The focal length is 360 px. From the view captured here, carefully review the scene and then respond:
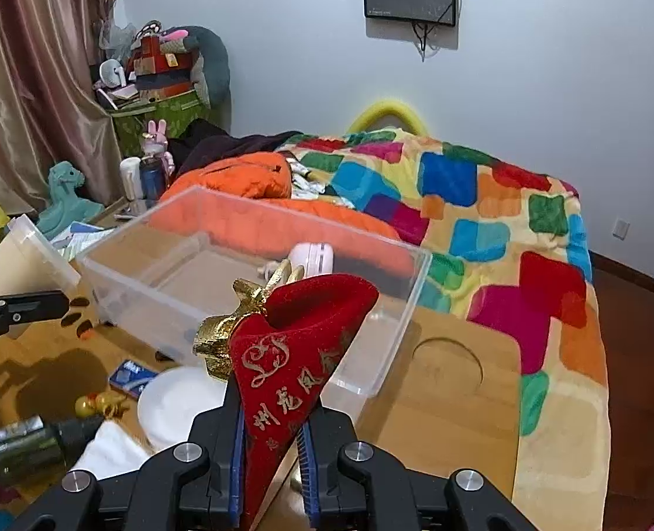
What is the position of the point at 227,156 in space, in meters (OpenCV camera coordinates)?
(-0.292, -0.336, 1.035)

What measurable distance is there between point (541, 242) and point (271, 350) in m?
0.707

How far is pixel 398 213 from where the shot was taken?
2.611ft

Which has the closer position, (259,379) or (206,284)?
(259,379)

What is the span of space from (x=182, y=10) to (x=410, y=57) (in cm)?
129.1

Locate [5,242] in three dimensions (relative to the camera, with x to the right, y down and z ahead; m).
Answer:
(-0.202, -0.020, 0.163)

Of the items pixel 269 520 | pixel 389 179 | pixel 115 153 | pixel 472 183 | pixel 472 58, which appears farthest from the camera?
pixel 115 153

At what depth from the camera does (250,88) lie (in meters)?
1.790

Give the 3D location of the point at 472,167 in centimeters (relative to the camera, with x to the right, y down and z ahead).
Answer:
(35.7, -23.7, 80.3)

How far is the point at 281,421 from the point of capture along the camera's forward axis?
0.084 metres

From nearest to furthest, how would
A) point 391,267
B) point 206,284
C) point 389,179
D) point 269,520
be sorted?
point 269,520 → point 391,267 → point 206,284 → point 389,179

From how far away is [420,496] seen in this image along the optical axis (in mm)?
65

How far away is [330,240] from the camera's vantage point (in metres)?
0.337

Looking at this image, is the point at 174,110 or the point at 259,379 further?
the point at 174,110

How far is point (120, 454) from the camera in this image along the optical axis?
0.561 feet

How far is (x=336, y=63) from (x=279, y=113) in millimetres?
436

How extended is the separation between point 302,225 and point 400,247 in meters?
0.096

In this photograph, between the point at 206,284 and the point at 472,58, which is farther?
the point at 472,58

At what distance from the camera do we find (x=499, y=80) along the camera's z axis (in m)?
1.341

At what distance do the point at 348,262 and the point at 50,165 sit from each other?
80.01 inches

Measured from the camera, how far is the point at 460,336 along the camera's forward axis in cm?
33.5

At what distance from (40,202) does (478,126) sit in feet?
7.428

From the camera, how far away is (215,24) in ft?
5.247
